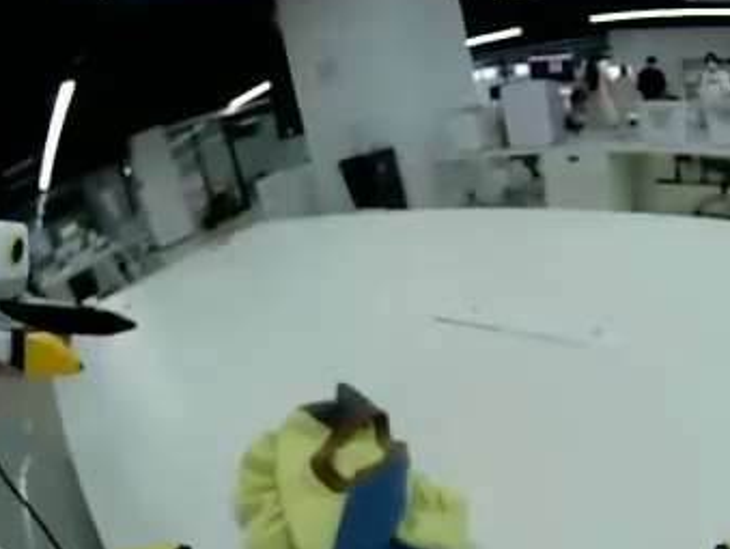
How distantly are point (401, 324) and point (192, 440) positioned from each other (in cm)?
36.3

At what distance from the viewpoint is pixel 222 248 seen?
76.63 inches

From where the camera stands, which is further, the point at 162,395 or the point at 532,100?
the point at 532,100

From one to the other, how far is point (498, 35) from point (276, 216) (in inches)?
217.03

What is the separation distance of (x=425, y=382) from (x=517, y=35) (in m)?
7.009

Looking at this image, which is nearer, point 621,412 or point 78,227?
point 621,412

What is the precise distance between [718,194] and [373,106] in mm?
3123

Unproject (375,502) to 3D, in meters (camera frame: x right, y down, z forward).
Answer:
(0.003, 0.162, 0.298)

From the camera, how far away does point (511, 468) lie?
1.208ft

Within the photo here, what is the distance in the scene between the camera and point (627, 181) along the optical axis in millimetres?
2363

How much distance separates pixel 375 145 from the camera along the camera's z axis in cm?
325.7

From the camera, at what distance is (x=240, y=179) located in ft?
22.649

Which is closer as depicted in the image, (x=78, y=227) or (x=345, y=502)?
(x=345, y=502)

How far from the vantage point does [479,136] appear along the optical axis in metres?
2.715

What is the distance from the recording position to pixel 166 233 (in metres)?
6.281

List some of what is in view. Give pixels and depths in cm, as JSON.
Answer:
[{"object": "strip", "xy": [524, 330], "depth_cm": 59.2}]

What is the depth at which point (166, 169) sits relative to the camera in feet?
20.343

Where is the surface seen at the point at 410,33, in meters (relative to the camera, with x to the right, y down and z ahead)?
(0.250, -1.803, 3.058)
